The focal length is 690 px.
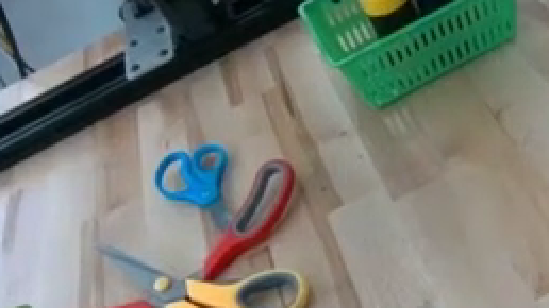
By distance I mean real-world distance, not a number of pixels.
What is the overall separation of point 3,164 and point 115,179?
6.38 inches

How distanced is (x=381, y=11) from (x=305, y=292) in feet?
0.69

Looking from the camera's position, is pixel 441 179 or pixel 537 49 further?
pixel 537 49

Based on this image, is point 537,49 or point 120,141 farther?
point 120,141

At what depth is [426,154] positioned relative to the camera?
1.525 ft

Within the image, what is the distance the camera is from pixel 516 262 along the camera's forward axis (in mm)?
363

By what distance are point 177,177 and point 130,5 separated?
294 millimetres

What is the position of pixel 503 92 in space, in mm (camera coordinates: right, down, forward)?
(161, -45, 473)

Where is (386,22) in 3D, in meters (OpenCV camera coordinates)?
(0.081, -0.095, 0.502)

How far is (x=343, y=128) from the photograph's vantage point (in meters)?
0.53

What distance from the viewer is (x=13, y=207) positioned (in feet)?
2.20

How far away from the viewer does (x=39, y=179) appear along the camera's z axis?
0.69m

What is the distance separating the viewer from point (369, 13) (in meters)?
0.50

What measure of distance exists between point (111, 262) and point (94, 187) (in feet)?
0.35

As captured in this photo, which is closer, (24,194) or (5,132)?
(24,194)

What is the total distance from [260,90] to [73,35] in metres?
2.73

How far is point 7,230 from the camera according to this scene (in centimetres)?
64.7

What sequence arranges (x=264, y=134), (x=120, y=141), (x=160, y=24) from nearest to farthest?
(x=264, y=134)
(x=120, y=141)
(x=160, y=24)

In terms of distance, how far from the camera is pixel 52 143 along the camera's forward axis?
2.381 feet

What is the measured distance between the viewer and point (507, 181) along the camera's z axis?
1.346 feet

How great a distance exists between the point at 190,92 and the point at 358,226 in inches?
11.26

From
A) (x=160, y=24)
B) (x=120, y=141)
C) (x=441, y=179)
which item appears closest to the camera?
(x=441, y=179)

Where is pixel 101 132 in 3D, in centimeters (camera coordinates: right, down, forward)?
(-15.5, -1.8, 70.1)
